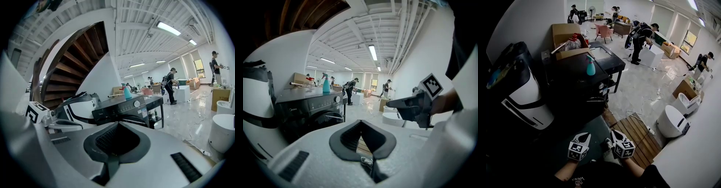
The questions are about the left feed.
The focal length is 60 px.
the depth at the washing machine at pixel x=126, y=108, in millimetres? 550 mm
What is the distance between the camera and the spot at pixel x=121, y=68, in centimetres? 422.1 cm
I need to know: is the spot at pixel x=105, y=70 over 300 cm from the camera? no
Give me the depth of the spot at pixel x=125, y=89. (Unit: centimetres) 67.3 cm
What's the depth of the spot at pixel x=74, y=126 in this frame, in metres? 0.132 m
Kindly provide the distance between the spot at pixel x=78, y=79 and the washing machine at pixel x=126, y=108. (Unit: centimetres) 200.9 cm
